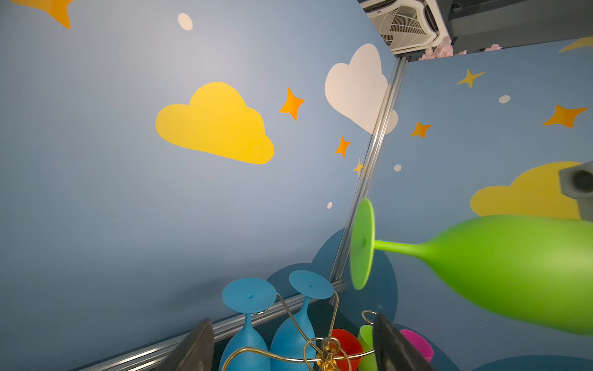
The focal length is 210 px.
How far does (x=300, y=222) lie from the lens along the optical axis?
0.66 meters

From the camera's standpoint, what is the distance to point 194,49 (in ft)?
1.12

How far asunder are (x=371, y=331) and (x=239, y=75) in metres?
0.63

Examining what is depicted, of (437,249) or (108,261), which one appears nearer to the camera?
(437,249)

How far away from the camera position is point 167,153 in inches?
14.37

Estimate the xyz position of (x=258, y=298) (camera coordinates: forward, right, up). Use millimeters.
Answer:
(283, -46, -122)

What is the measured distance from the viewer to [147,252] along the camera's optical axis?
397 millimetres

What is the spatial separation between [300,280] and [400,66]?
29.60 inches

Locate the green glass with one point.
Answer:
(514,266)

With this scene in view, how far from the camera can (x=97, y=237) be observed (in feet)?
1.11

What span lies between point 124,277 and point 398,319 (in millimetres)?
811

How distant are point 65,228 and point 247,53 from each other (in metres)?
0.40

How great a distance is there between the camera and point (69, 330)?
35.3 centimetres

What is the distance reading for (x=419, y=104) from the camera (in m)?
0.70

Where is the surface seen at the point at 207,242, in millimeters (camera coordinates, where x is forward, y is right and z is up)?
(471, -192, -86)

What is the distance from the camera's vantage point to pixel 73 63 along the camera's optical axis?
26.6 centimetres

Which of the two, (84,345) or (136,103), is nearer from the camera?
(136,103)

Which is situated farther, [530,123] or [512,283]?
[530,123]
